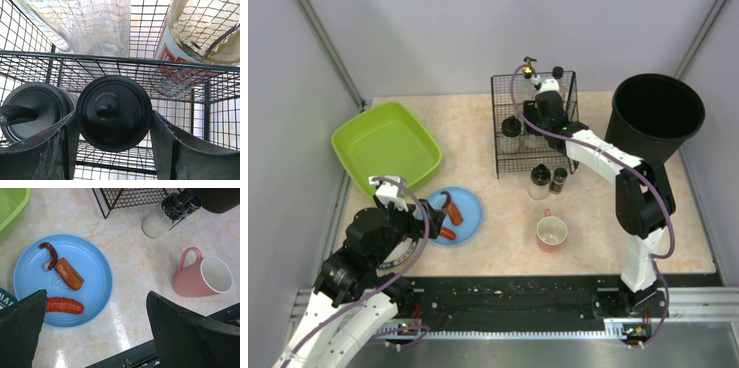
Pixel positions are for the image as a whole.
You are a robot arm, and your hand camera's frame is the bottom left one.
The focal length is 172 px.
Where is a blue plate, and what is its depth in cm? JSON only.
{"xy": [95, 267], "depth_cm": 39.1}
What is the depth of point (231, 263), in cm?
52.4
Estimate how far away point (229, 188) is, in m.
0.49
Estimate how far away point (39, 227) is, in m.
0.39
